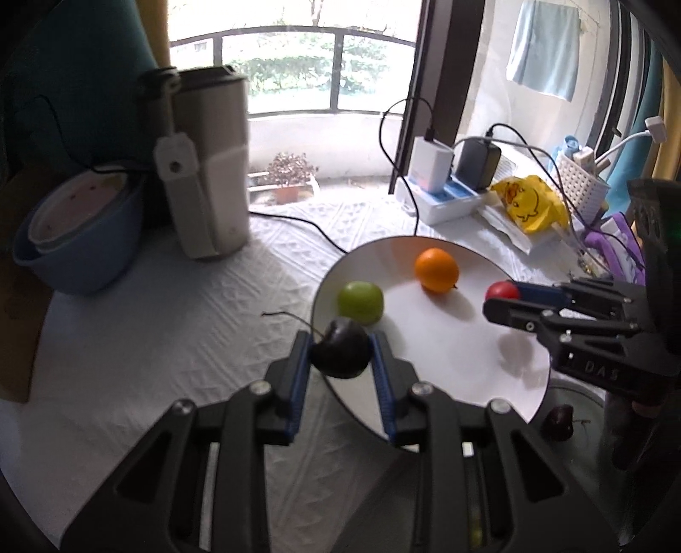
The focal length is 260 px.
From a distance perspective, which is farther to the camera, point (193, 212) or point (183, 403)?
point (193, 212)

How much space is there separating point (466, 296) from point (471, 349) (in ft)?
0.167

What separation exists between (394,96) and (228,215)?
2.004 metres

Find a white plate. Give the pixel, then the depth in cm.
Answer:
(451, 362), 16.3 cm

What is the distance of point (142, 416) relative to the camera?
11.4cm

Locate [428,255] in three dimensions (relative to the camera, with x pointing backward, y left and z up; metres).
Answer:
(-0.194, -0.070, 0.015)

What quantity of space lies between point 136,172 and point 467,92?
0.433m

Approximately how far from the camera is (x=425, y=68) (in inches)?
10.95

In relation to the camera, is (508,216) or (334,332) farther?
(508,216)

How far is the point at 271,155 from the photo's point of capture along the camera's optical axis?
1519mm

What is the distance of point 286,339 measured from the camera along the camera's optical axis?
6.84 inches

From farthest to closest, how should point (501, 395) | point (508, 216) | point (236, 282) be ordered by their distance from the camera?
point (508, 216), point (236, 282), point (501, 395)

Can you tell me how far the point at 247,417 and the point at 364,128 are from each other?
1880mm

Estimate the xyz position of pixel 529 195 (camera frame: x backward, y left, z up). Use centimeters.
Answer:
(-24.8, -23.6, 9.7)

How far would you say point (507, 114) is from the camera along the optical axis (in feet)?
5.061

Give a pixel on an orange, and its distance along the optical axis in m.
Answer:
[436, 270], 0.190 m

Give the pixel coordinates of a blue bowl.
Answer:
[77,243]

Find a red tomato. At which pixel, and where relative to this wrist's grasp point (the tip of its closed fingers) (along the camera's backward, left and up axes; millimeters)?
(502, 292), offset (-25, -115, 22)

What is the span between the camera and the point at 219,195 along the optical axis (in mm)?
175

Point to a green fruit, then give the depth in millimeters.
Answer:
(360, 302), 164 millimeters

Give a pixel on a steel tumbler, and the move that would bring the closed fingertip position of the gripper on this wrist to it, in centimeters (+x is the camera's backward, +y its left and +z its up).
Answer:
(211, 166), offset (-2.2, 8.7, 10.9)

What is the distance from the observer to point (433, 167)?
0.858ft

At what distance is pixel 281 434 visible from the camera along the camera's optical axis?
67 mm
